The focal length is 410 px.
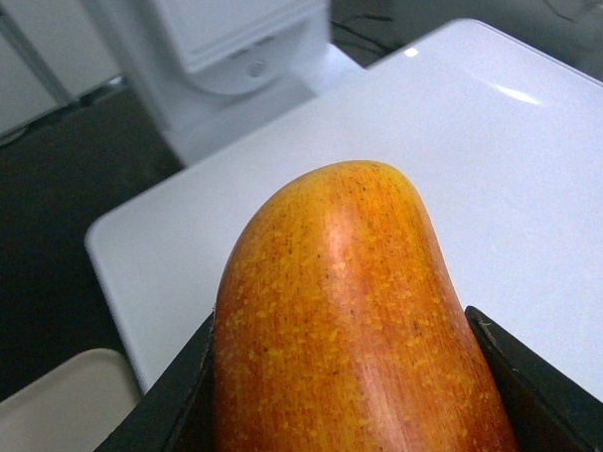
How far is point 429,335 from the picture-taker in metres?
0.069

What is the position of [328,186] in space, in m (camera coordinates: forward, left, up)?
(0.082, -0.005, 0.008)

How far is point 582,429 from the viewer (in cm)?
6.0

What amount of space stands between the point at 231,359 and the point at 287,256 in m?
0.021

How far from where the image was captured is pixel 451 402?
0.210 ft

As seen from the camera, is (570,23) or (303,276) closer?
(303,276)

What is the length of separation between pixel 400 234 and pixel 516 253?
21.4 cm

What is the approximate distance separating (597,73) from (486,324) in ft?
1.300

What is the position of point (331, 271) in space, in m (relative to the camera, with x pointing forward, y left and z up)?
(0.070, -0.005, -0.008)

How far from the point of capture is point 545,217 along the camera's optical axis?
266mm

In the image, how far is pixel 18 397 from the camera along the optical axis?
0.998ft

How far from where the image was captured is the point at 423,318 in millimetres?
70

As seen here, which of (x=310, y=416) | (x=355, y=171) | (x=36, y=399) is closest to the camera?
(x=310, y=416)

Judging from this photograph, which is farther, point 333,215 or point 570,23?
point 570,23

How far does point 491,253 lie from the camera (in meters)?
0.257

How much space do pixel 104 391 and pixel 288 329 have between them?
0.989ft

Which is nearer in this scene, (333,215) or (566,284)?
(333,215)

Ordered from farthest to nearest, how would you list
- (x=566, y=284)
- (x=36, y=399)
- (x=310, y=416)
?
(x=36, y=399) > (x=566, y=284) > (x=310, y=416)

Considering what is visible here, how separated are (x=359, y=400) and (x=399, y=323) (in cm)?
1.4

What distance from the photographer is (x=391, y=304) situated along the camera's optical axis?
6.9 cm

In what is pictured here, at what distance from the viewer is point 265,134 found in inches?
12.86

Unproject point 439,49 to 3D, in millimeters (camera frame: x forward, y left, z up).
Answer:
(362, -123, 157)

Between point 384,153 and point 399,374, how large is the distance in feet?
0.879
